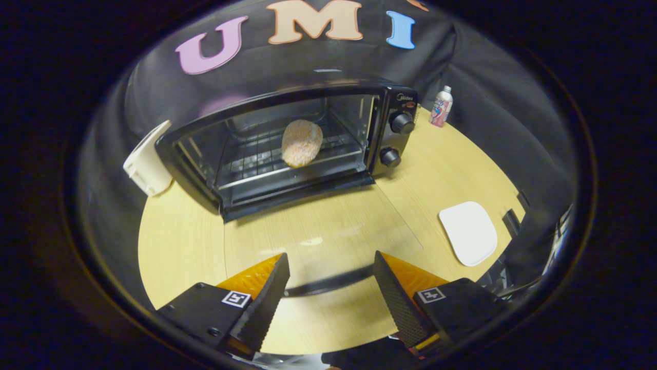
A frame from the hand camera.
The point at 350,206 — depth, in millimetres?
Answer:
Looks like 301 millimetres.
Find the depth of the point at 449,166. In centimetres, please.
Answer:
37.2 centimetres.
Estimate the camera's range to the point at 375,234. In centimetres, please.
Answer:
Maybe 26.3 centimetres.
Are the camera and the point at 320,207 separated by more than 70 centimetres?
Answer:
No.
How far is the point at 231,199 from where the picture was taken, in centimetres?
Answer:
Estimated at 24.6 centimetres.
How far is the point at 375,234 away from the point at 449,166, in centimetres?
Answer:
Somewhere around 31.2 centimetres.
